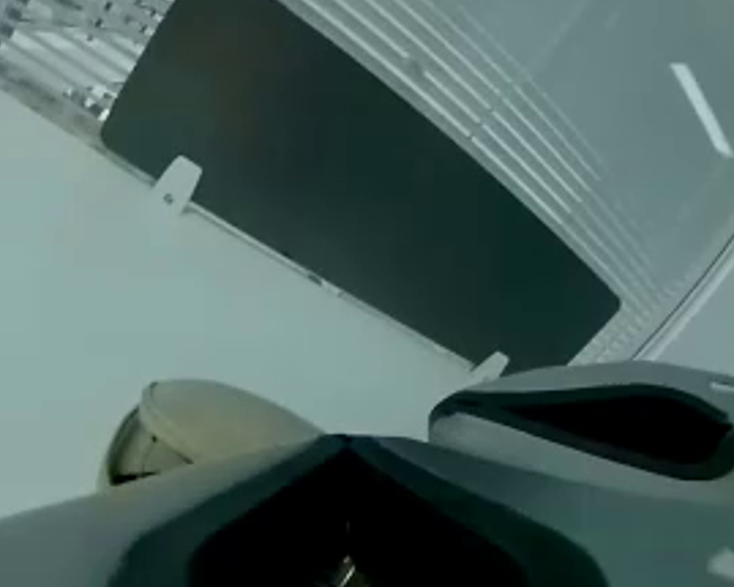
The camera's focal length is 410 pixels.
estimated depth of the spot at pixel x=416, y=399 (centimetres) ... 46.7
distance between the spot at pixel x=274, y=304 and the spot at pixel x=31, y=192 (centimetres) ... 25.6
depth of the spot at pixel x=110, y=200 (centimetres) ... 36.0
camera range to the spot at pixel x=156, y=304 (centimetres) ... 30.7
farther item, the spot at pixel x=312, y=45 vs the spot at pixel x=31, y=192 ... spot at pixel x=312, y=45
